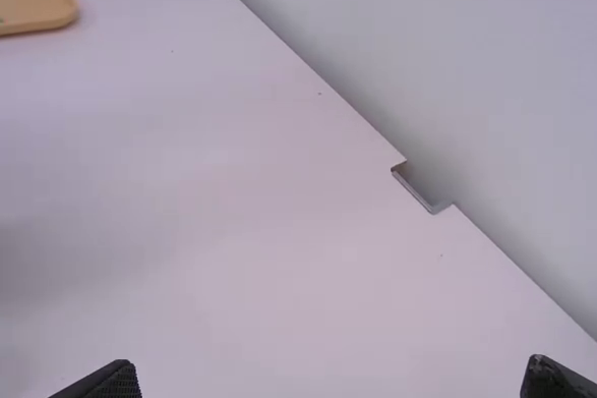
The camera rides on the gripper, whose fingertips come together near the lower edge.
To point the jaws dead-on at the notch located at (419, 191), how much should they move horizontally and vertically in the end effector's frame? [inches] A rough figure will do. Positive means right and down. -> (4, 3)
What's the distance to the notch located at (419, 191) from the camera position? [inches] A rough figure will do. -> 16
